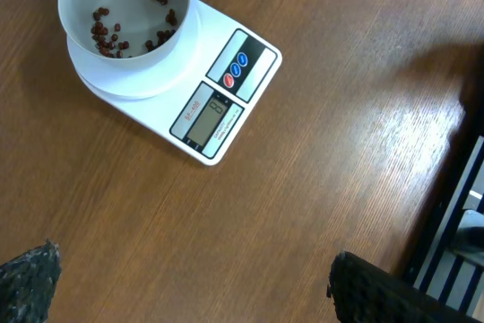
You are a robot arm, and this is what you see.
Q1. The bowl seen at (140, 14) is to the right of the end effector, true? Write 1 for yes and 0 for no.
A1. 0

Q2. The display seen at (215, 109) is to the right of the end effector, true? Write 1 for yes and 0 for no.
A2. 1

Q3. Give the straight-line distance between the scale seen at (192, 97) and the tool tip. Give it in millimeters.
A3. Something like 241 millimeters.

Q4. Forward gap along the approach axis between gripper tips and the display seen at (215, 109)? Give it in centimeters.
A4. 23.6 centimeters or so.

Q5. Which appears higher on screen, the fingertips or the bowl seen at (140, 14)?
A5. The bowl seen at (140, 14) is higher in the shot.

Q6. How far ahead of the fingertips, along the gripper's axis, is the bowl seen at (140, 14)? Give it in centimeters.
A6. Approx. 27.1 centimeters.

